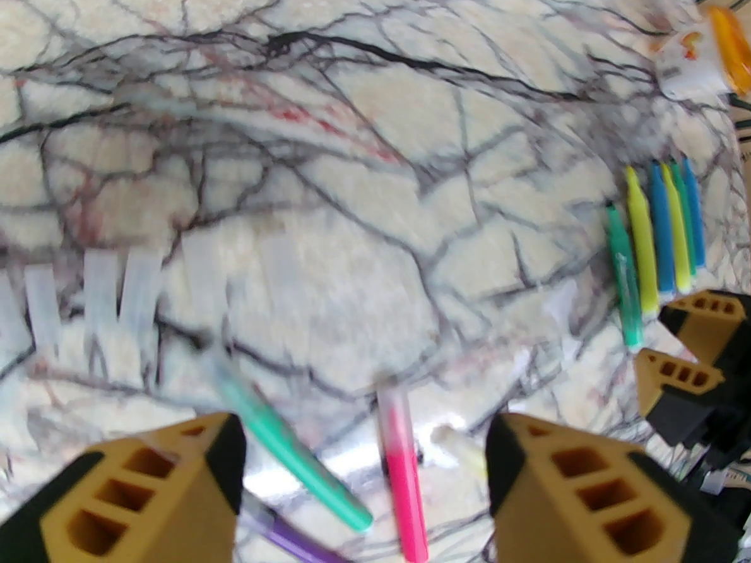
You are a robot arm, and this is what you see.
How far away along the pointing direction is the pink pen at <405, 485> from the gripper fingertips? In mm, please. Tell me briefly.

The axial distance from the jaws to the pink pen at <405, 485> is 45 mm.

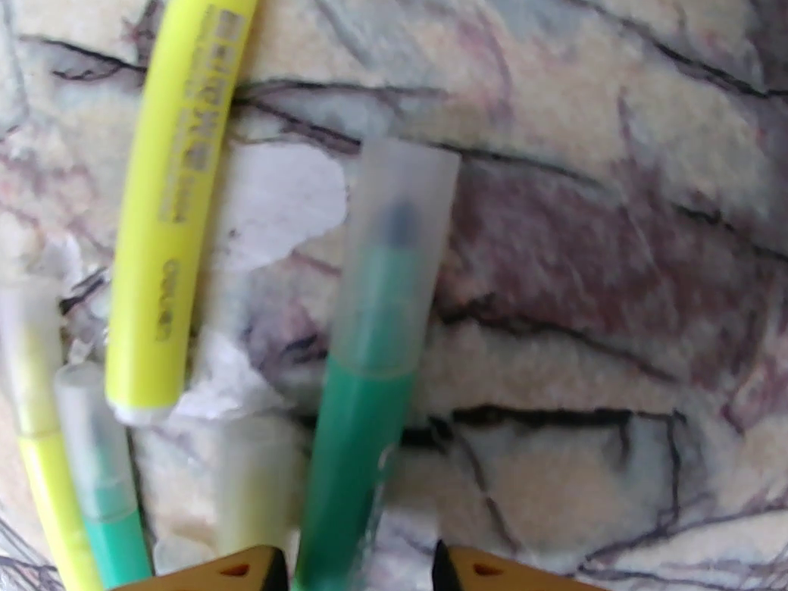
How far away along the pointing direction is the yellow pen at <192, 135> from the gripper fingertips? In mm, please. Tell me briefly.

The axial distance from the jaws to the yellow pen at <192, 135> is 20 mm.

